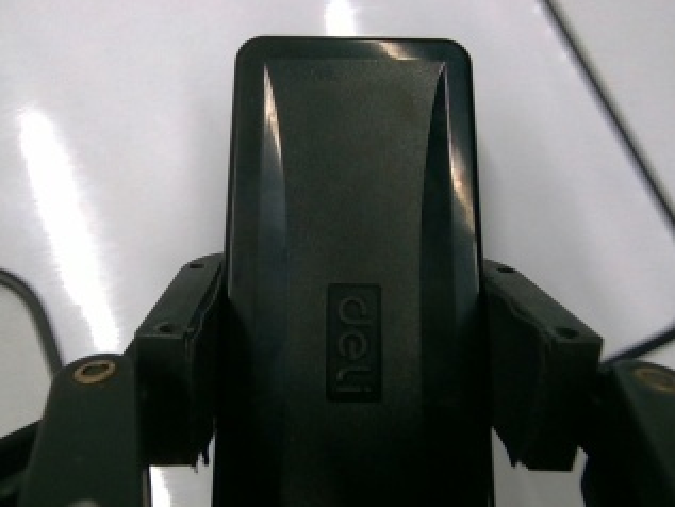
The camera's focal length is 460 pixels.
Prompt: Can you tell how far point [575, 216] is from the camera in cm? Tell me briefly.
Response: About 13.0 cm.

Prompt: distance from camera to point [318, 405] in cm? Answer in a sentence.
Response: Its depth is about 7.4 cm.

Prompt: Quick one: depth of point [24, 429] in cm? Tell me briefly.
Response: Roughly 10.5 cm.

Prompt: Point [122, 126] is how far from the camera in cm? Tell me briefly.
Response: Depth: 12.0 cm.

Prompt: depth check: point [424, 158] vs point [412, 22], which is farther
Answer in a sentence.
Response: The more distant is point [412, 22].

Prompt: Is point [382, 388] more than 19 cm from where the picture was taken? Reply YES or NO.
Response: NO

